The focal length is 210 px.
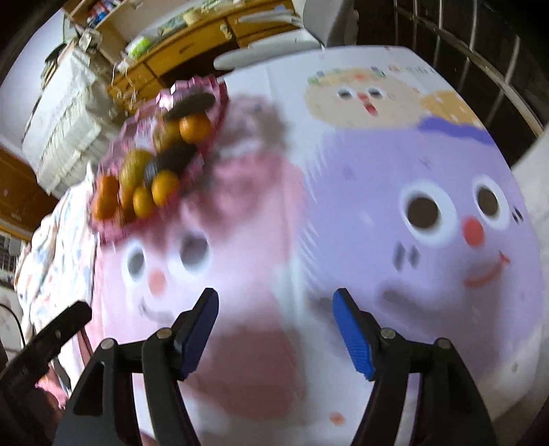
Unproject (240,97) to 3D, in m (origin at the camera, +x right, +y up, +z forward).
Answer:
(-0.059, 0.232, 0.292)

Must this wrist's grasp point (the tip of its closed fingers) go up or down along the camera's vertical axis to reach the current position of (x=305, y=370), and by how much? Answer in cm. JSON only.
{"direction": "down", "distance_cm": 8.3}

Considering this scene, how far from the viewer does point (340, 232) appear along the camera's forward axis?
0.187 meters

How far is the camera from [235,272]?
0.673ft

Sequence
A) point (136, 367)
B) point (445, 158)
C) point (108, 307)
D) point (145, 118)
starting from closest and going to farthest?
point (136, 367) < point (445, 158) < point (108, 307) < point (145, 118)

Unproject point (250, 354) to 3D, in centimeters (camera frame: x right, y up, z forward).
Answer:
(-2.3, -11.3, 17.7)

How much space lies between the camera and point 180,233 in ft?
0.789

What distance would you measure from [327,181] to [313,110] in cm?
11.6

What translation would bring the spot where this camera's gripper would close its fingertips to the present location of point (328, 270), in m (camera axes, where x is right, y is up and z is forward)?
(0.046, 0.006, 0.051)

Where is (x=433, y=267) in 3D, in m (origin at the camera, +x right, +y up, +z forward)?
(0.145, -0.029, 0.151)

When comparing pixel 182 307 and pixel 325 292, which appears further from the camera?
pixel 182 307

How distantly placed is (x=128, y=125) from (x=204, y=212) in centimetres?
25.6

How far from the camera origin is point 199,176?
0.259m

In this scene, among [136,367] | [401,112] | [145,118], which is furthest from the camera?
[145,118]

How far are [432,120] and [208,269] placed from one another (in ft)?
1.112

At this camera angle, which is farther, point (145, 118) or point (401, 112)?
point (145, 118)

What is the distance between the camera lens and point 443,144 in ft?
0.576

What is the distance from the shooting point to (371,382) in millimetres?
139

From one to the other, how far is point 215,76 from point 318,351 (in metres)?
1.697

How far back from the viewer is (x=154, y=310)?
0.728 ft

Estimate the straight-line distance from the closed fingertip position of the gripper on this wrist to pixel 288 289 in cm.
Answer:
5.9

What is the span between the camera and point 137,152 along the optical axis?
0.238 m

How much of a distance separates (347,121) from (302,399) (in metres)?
0.307

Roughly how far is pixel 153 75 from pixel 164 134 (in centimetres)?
108.3

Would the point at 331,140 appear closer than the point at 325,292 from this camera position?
No

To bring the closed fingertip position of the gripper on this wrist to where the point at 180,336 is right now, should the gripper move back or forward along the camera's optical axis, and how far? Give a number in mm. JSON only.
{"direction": "back", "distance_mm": 55}

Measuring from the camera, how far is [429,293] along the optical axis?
146mm
